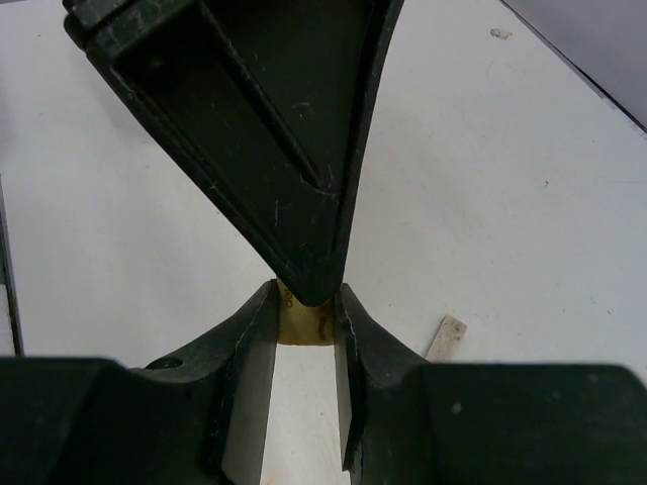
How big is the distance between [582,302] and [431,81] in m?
0.32

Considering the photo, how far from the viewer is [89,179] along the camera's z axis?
1.294ft

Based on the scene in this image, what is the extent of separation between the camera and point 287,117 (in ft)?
0.31

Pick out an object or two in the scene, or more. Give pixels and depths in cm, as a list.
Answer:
- thin grey block [444, 335]: 33.7 cm
- small tan block [302, 324]: 13.9 cm

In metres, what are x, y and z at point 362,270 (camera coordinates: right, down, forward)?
(0.036, 0.020, 0.372)

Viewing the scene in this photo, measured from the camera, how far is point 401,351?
8.5 cm

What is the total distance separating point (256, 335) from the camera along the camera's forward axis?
0.10 metres

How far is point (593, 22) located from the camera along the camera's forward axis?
527mm

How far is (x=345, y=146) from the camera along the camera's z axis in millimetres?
102

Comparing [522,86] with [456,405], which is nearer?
[456,405]

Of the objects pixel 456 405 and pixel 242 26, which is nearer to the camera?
pixel 456 405

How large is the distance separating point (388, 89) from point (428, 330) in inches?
12.05

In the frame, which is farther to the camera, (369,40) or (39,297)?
(39,297)

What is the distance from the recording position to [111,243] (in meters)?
0.36

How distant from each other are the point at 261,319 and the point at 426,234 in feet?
1.03

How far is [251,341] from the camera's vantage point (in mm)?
90

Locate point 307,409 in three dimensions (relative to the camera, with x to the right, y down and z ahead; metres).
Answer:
(-0.013, 0.127, 0.311)

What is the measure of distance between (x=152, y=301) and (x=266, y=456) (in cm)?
15.9
